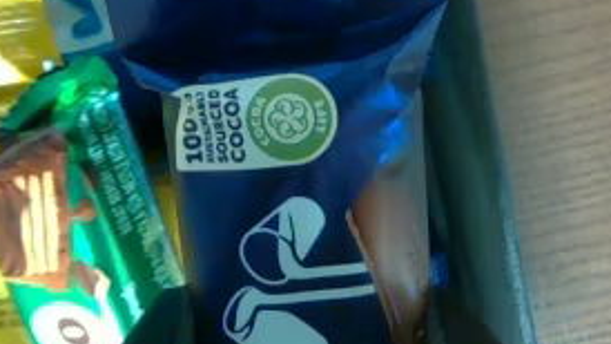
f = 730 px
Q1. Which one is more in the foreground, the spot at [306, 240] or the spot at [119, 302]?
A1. the spot at [306, 240]

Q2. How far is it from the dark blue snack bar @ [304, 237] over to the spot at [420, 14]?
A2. around 28 mm

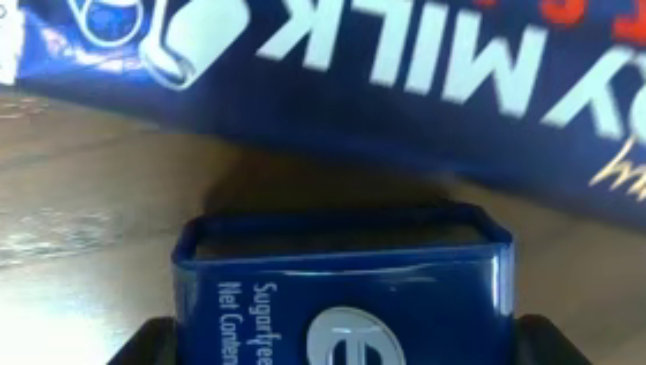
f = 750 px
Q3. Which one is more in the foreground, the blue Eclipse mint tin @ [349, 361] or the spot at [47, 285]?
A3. the blue Eclipse mint tin @ [349, 361]

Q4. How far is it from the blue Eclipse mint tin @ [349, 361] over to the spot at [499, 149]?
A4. around 28 mm

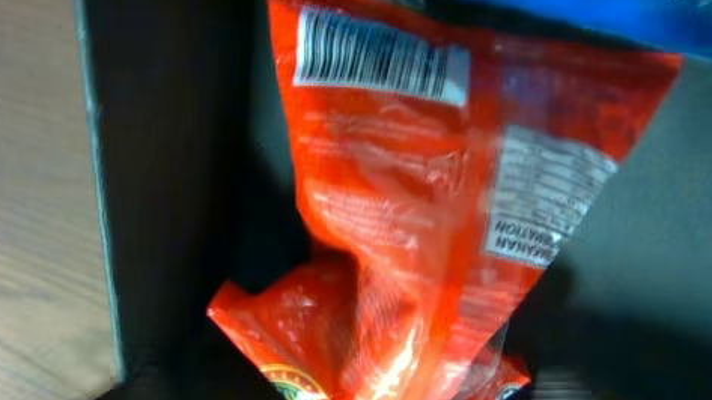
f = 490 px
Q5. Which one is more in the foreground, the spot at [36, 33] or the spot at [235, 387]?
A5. the spot at [235, 387]

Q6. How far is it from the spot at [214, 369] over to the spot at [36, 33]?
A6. around 144 mm

